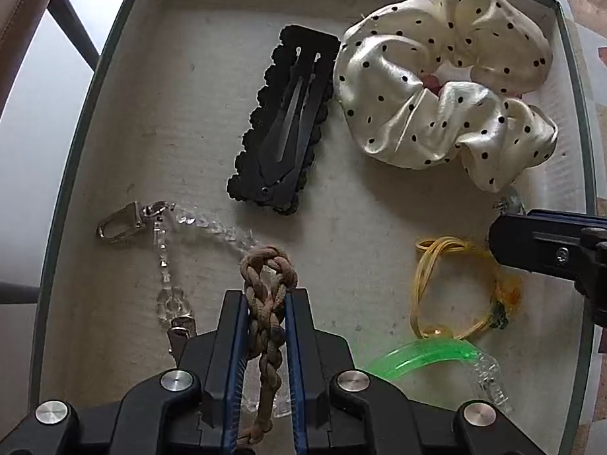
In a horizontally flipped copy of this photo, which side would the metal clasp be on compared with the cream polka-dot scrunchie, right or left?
right

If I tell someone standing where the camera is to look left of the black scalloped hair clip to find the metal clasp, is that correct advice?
yes

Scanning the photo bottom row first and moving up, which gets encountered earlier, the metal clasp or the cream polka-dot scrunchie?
the metal clasp

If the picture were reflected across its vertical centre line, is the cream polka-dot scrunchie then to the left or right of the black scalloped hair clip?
left

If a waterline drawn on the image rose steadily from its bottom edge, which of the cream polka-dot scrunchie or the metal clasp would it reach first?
the metal clasp

